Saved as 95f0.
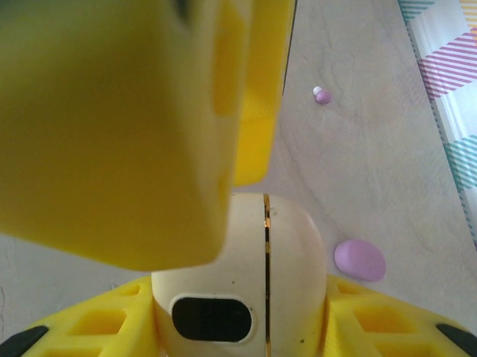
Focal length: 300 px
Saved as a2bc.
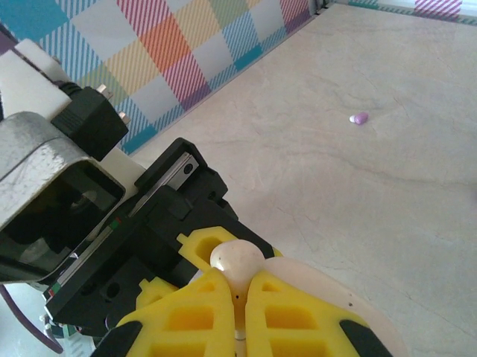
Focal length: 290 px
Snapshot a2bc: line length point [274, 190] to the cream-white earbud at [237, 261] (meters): 0.370
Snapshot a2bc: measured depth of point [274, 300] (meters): 0.072
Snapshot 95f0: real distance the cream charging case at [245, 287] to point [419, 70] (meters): 0.671
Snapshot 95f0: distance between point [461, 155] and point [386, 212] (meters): 0.244
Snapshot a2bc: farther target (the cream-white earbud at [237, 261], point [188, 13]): point [188, 13]
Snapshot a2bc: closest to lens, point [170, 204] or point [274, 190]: point [170, 204]
